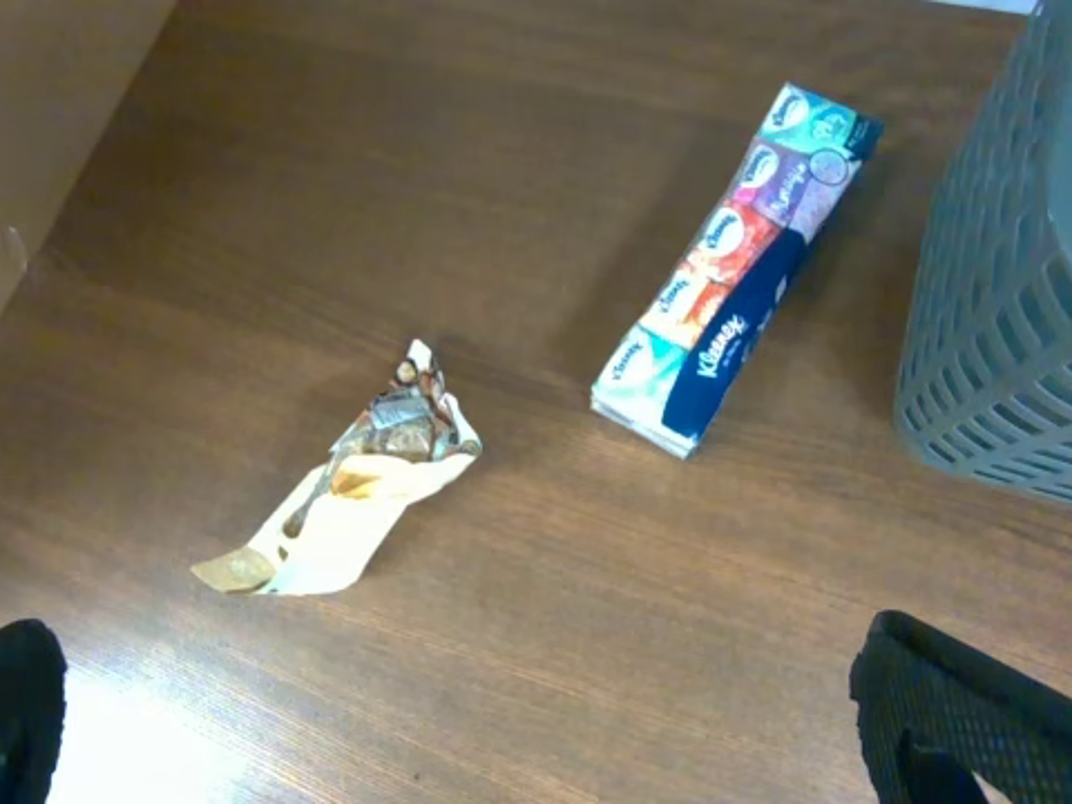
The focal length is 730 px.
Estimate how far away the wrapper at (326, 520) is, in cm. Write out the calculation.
True size: about 17.1 cm
Opposite edges: (255, 593), (451, 394)
Size in pixels = sqrt((451 - 255)^2 + (593 - 394)^2) = 279 px
Distance from the camera = focal length * true size / size in pixels = 730 * 17.1 / 279 = 44.7 cm
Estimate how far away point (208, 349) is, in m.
0.569
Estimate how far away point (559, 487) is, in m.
0.498
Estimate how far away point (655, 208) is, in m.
0.556
